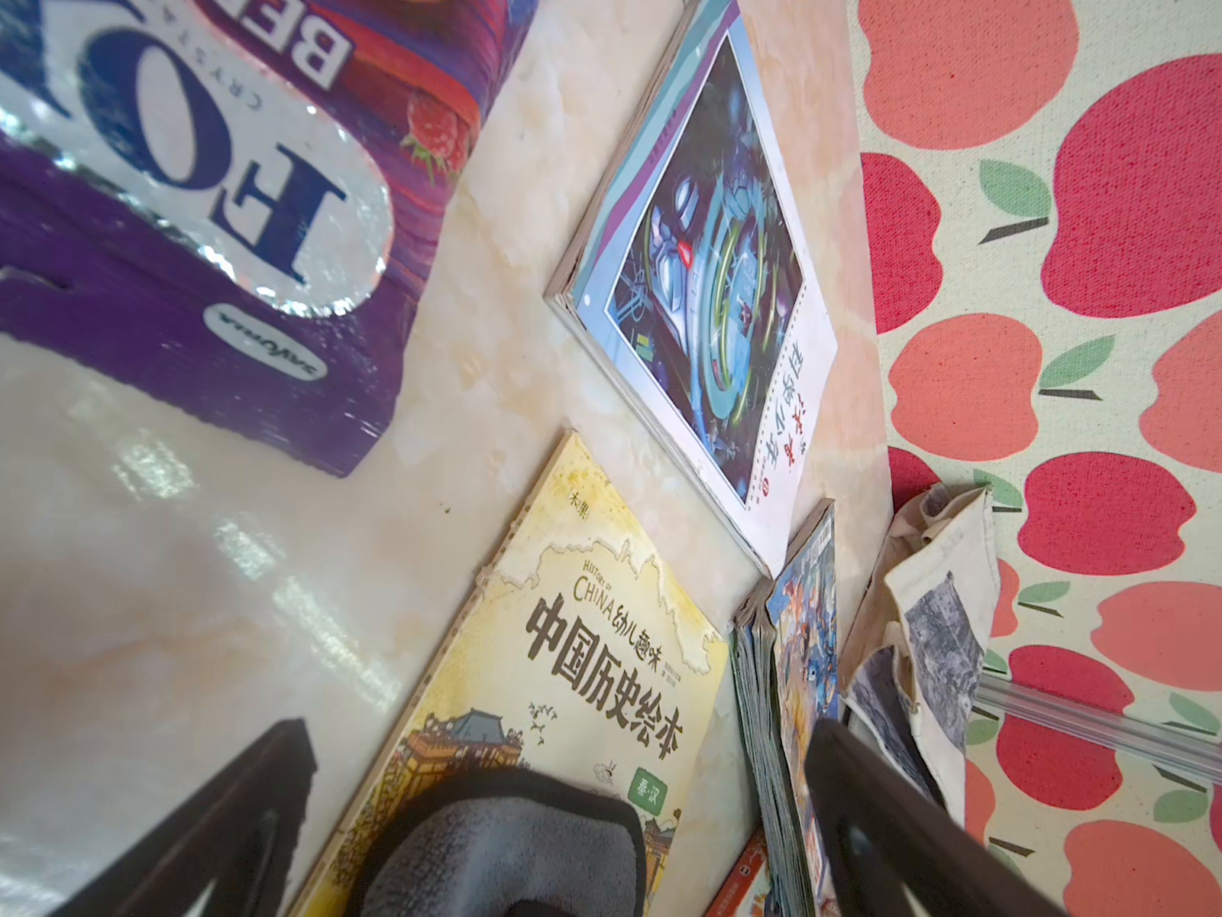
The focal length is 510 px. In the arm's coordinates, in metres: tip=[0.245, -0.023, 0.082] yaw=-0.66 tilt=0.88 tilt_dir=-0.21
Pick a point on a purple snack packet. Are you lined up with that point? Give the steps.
Purple snack packet: pixel (111, 200)
Going straight down, the gripper lands at: (375, 623)
Offset right in the picture ≈ -0.050 m
Offset up in the picture ≈ 0.089 m
Picture right, in the arm's axes = (cos(yaw), sin(yaw)) = (cos(-0.66), sin(-0.66)) = (0.790, -0.613)
Picture up, in the arm's axes = (-sin(yaw), cos(yaw)) = (0.613, 0.790)
Move = offset right · picture right + offset up · picture up = -0.050 · (0.790, -0.613) + 0.089 · (0.613, 0.790) = (0.015, 0.101) m
New position = tip + move = (0.245, -0.023) + (0.015, 0.101) = (0.260, 0.078) m
Distance to move = √(0.015² + 0.101²) = 0.102 m
Lined up (within 0.02 m)? 0.102 ≥ 0.02, so no
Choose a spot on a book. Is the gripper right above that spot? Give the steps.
Book: pixel (573, 659)
Going straight down, the gripper lands at: (375, 623)
Offset right in the picture ≈ 0.078 m
Offset up in the picture ≈ -0.041 m
Picture right, in the arm's axes = (cos(yaw), sin(yaw)) = (cos(-0.66), sin(-0.66)) = (0.790, -0.613)
Picture up, in the arm's axes = (-sin(yaw), cos(yaw)) = (0.613, 0.790)
Move = offset right · picture right + offset up · picture up = 0.078 · (0.790, -0.613) + (-0.041) · (0.613, 0.790) = (0.036, -0.080) m
New position = tip + move = (0.245, -0.023) + (0.036, -0.080) = (0.281, -0.103) m
Distance to move = √(0.036² + (-0.080)²) = 0.088 m
Lined up (within 0.02 m)? 0.088 ≥ 0.02, so no
